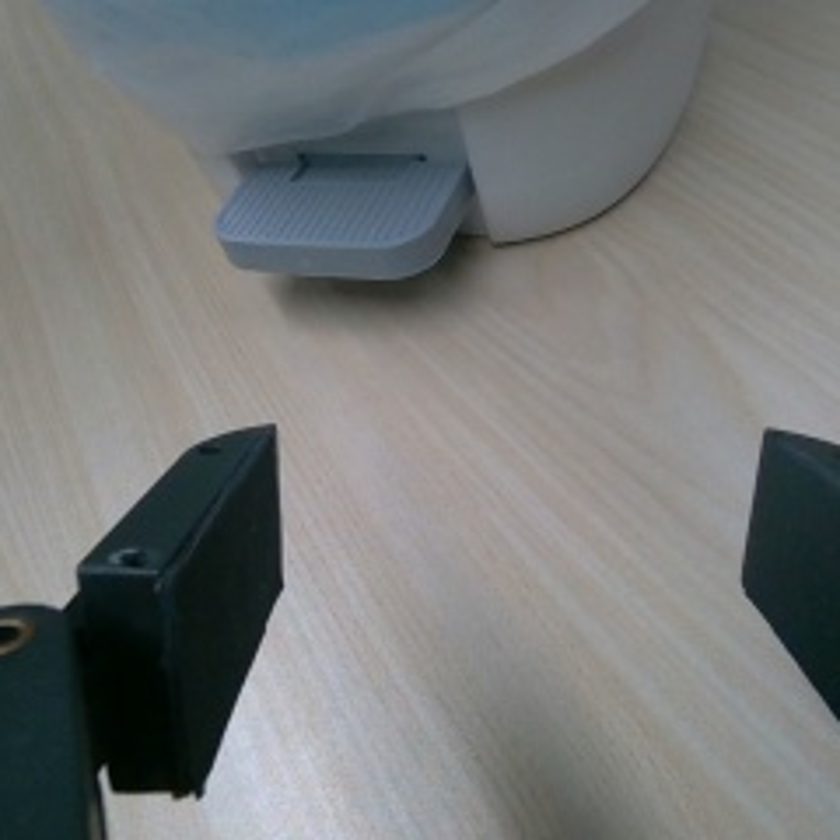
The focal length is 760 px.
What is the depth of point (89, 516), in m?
0.20
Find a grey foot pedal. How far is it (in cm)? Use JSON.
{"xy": [330, 215], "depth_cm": 19.9}
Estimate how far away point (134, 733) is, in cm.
6.8
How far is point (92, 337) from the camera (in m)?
0.24
